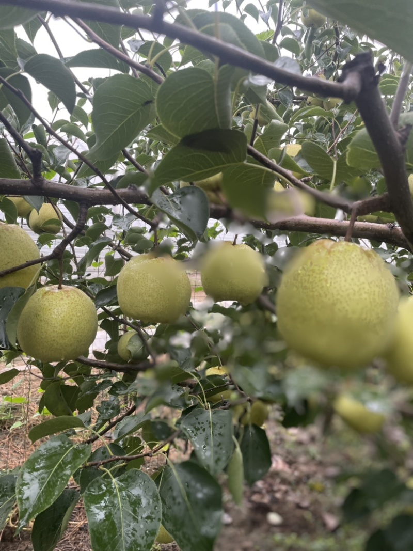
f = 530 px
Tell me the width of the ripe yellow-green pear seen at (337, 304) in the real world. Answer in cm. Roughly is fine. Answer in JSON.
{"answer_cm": 8}
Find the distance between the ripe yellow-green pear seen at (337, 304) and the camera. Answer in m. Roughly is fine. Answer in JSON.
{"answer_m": 0.33}
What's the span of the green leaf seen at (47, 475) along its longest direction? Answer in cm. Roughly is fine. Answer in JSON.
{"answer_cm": 11}
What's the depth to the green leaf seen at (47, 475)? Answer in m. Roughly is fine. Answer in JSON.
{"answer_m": 0.58}
